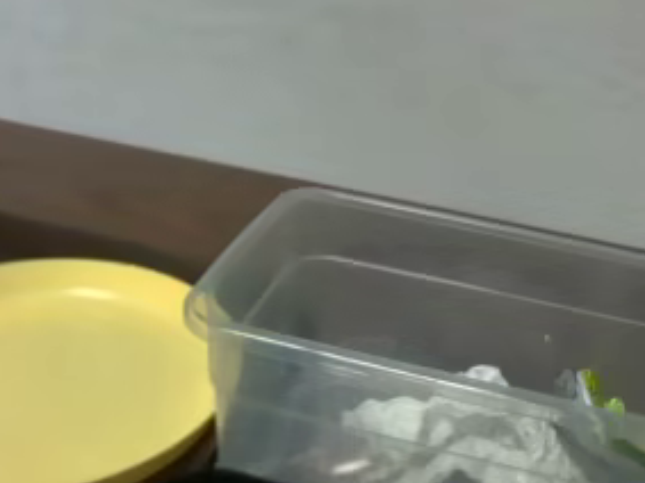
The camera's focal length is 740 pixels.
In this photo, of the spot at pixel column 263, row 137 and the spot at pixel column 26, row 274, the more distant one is the spot at pixel column 263, row 137.
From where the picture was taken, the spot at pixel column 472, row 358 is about 36.1 cm away.
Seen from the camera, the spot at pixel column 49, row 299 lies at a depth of 43.0 cm.
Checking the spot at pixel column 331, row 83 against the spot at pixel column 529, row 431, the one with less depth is the spot at pixel column 529, row 431.
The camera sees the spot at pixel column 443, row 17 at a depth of 55.6 cm.
